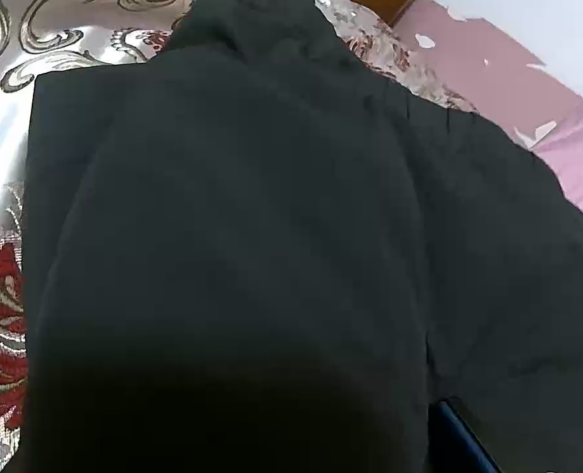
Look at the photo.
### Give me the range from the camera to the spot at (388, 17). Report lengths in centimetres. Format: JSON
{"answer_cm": 141.7}

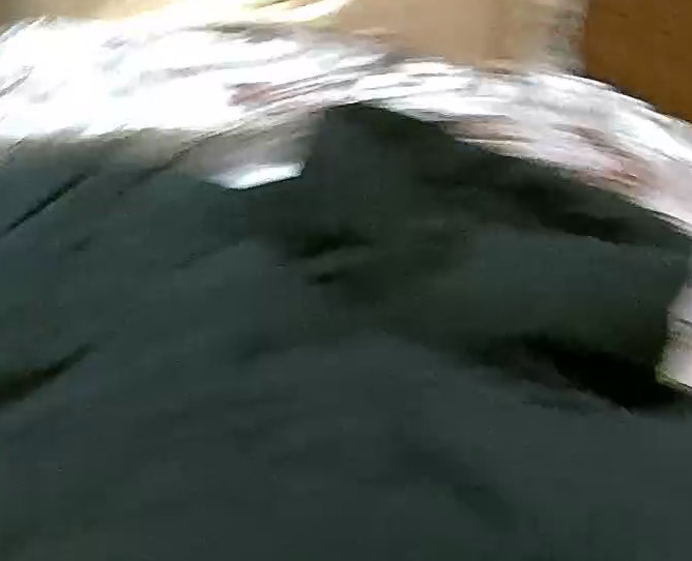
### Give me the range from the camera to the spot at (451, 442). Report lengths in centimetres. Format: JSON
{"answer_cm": 25.1}

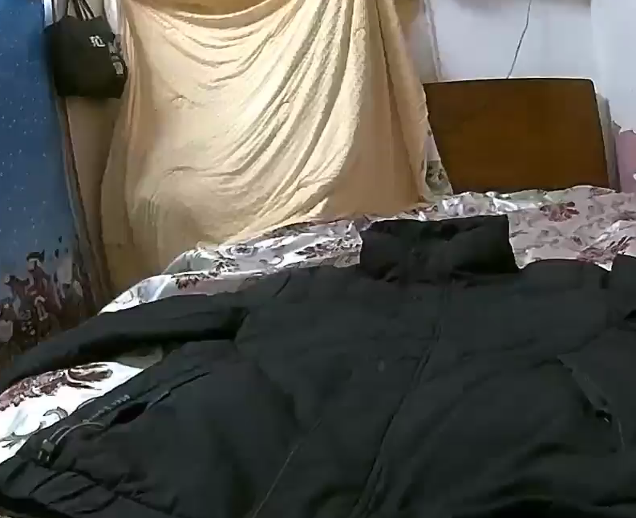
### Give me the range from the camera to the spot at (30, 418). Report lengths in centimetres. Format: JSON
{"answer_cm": 41.8}

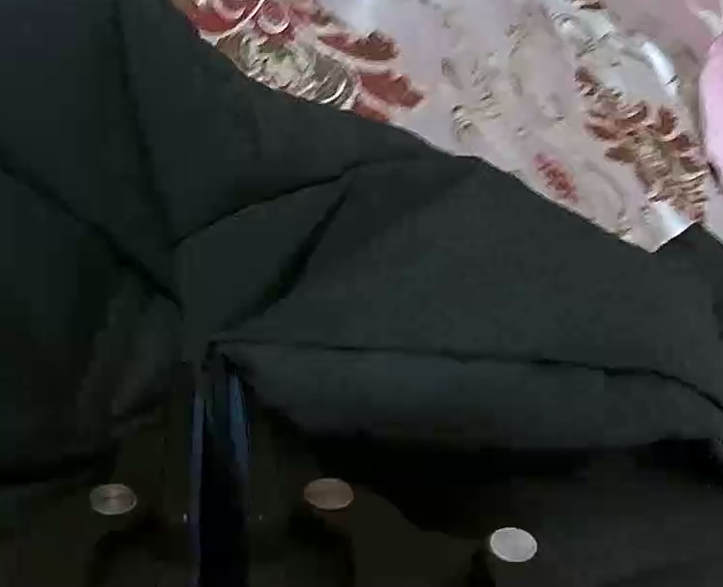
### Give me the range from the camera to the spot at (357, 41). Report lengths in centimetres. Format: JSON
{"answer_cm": 29.2}

